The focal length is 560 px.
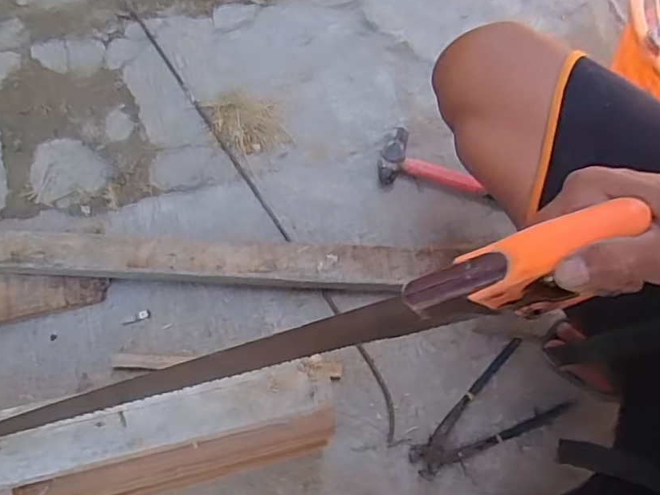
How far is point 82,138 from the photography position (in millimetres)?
826

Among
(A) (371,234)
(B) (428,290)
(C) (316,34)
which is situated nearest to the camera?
(B) (428,290)

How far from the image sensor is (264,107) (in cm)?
87.2

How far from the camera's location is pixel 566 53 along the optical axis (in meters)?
0.575

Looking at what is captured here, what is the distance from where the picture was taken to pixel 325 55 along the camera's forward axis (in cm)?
92.6

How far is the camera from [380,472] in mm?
683

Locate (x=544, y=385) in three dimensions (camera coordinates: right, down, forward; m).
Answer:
(0.274, 0.181, 0.734)

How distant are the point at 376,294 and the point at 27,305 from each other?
1.512ft

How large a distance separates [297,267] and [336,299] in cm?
7.4

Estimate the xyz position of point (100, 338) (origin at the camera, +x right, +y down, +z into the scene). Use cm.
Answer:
(-30.5, 12.2, 71.1)

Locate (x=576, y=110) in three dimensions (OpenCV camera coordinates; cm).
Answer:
(23.0, -12.8, 55.8)

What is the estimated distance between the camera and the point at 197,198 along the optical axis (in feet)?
2.648

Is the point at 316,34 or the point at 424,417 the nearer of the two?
the point at 424,417

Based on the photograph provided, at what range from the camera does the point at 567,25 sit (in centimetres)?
97.0

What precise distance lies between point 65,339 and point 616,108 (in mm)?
683

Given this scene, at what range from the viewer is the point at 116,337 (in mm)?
714

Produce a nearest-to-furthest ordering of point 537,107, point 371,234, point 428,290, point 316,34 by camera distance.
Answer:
point 428,290
point 537,107
point 371,234
point 316,34

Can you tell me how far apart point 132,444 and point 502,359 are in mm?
494

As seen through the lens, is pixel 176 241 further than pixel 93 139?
No

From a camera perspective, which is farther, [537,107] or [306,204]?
[306,204]

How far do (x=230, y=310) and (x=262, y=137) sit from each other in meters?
0.278

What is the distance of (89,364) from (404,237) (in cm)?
46.4

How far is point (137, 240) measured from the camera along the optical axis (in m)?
0.723
